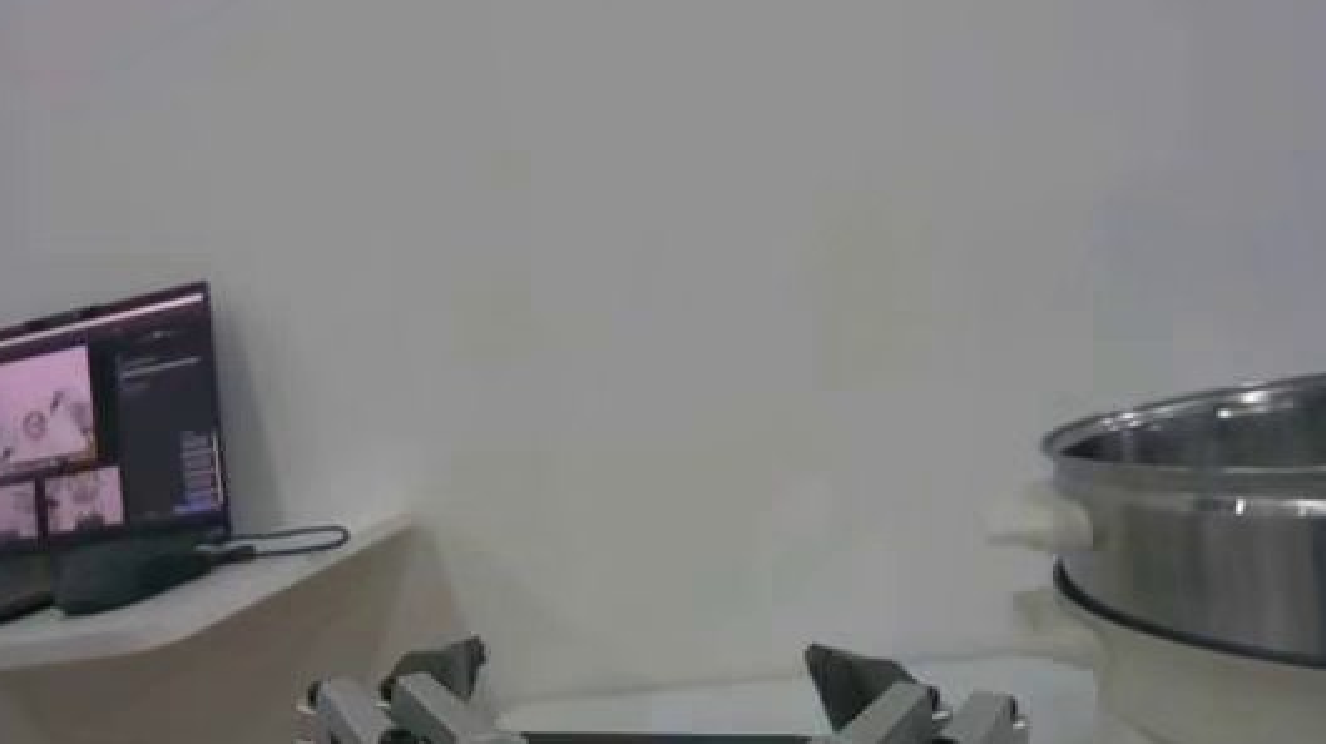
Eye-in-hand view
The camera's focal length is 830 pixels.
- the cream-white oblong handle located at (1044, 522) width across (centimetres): 4.5
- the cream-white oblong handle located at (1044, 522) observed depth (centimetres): 39.8
